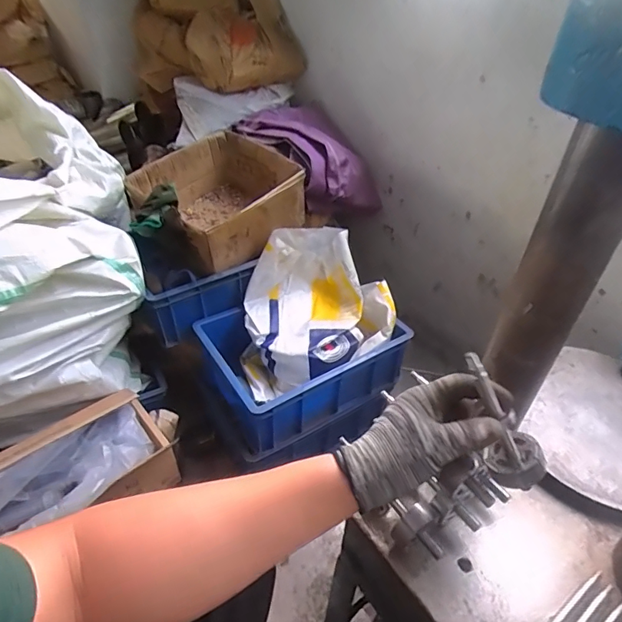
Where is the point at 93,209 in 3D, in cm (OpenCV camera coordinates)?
(-45.5, -21.3, 95.0)

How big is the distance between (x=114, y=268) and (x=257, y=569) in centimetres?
62.6

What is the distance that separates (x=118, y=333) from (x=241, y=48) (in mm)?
861

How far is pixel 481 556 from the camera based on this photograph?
0.479m

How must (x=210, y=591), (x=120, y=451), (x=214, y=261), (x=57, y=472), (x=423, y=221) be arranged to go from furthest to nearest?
1. (x=423, y=221)
2. (x=214, y=261)
3. (x=57, y=472)
4. (x=120, y=451)
5. (x=210, y=591)

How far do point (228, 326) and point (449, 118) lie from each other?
0.730m

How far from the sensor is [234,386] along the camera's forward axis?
2.861ft

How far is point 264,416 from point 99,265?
404 millimetres

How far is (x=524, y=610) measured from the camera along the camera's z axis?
44.3 centimetres

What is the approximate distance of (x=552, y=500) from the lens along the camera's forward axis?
1.736ft

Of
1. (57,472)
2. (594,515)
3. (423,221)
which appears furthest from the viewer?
(423,221)

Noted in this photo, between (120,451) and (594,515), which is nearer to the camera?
(594,515)

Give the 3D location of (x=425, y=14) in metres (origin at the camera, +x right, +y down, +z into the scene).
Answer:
(0.256, -0.662, 1.013)

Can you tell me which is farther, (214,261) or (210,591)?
(214,261)

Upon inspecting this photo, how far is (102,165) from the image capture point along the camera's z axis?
94.3 centimetres

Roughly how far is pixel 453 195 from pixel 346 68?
0.478 m

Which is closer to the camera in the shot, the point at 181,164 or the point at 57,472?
the point at 57,472

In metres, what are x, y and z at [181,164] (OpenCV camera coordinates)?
(-0.303, -0.344, 1.063)

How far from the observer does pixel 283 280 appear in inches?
40.46

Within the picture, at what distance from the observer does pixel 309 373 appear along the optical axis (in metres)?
0.936

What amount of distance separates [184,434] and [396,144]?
3.003ft

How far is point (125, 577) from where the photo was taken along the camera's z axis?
35.9cm

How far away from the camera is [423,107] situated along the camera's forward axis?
44.06 inches
